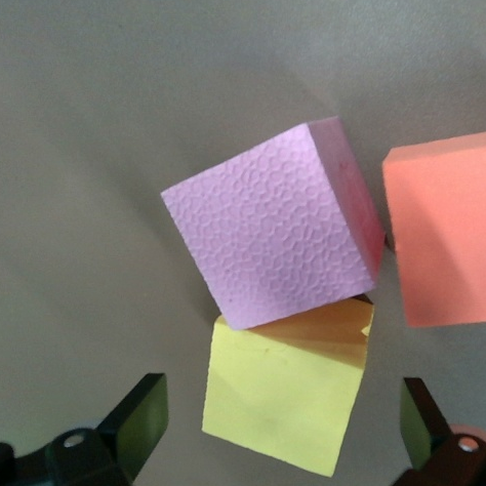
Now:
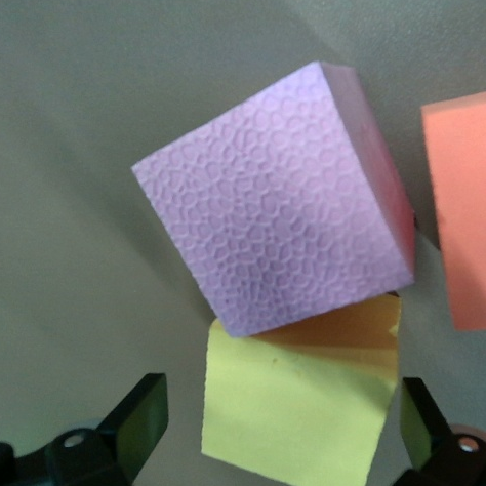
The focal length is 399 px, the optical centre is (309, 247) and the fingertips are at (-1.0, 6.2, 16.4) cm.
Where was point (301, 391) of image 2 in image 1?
[287, 377]
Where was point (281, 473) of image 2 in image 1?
[269, 448]
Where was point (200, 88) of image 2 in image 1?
[212, 126]
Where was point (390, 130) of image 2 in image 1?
[367, 165]
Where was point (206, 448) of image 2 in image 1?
[206, 426]
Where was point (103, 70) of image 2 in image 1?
[130, 106]
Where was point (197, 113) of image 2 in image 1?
[208, 145]
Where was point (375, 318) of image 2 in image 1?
[349, 319]
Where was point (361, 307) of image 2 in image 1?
[336, 307]
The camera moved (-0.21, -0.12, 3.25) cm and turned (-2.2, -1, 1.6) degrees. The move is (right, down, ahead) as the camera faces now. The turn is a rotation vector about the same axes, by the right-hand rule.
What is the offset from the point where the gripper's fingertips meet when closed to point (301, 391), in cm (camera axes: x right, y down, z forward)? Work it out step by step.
Same point in image 1: (287, 377)
Lens distortion: small
With the camera's turn undone = (287, 377) rotated by (2.2, 1, -1.6) degrees = (298, 361)
Shift in y = 361 - 391 = -30 px
Pixels from centre = 361 - 247 = 114 px
Depth = (focal length * move down - pixels from centre * move ahead) / shift = (399 * (-0.12) - 114 * 3.25) / (-30) = (-47.88 - 370.5) / (-30) = -418.38 / (-30) = 13.9 cm
Right of the camera = (x - centre x) * depth / focal length = (301 - 309) * 13.9 / 399 = -0.3 cm
Down from the camera = (y - centre y) * depth / focal length = (391 - 247) * 13.9 / 399 = 5.0 cm
Offset = (right, down, depth) - fingertips = (-0.3, 5.0, 13.9) - (-1.0, 6.2, 16.4) = (0.7, -1.2, -2.5) cm
Between the fingers? maybe
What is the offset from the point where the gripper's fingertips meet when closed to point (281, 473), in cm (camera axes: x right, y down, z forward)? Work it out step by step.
Same point in image 1: (269, 448)
Lens distortion: small
With the camera's turn undone = (269, 448) rotated by (2.2, 1, -1.6) degrees = (282, 430)
Shift in y = 430 - 473 = -43 px
Pixels from centre = 430 - 247 = 183 px
Depth = (focal length * move down - pixels from centre * move ahead) / shift = (399 * (-0.12) - 183 * 3.25) / (-43) = (-47.88 - 594.75) / (-43) = -642.63 / (-43) = 14.9 cm
Right of the camera = (x - centre x) * depth / focal length = (281 - 309) * 14.9 / 399 = -1.0 cm
Down from the camera = (y - centre y) * depth / focal length = (473 - 247) * 14.9 / 399 = 8.4 cm
Offset = (right, down, depth) - fingertips = (-1.0, 8.4, 14.9) - (-1.0, 6.2, 16.4) = (0.0, 2.2, -1.5) cm
Between the fingers? no
